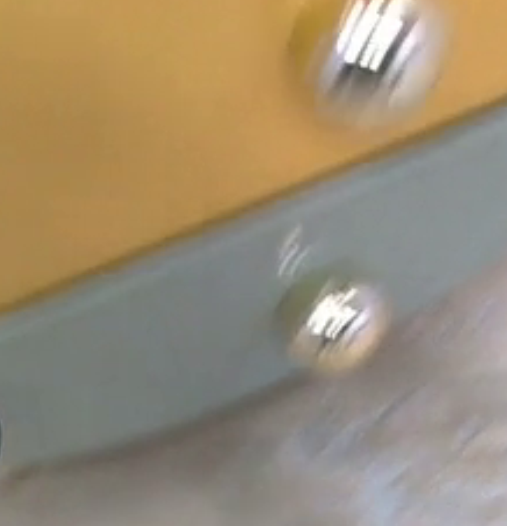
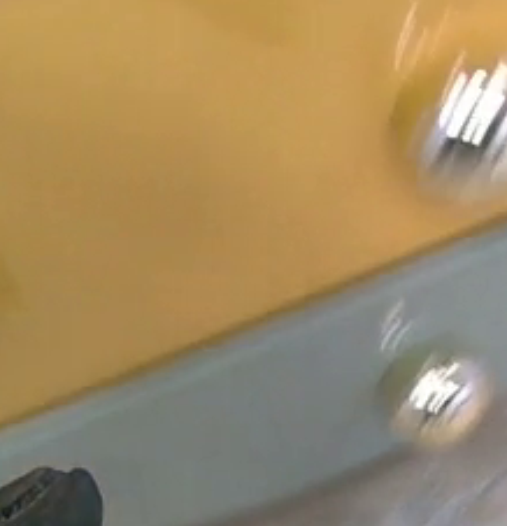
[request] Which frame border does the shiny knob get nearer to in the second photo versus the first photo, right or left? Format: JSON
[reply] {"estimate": "right"}
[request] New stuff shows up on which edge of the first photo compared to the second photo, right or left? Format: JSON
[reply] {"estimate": "right"}
